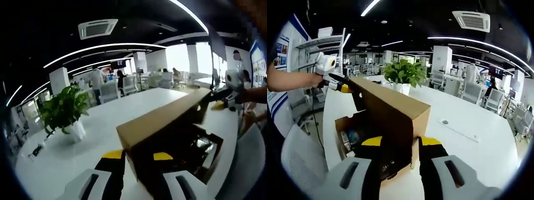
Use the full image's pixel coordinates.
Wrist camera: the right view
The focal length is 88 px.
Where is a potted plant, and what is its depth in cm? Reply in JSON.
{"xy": [405, 73], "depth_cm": 67.7}
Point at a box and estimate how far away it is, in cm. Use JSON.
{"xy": [342, 125], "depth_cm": 30.6}
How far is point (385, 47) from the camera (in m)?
6.15
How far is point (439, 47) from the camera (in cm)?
449.7
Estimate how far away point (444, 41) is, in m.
3.89
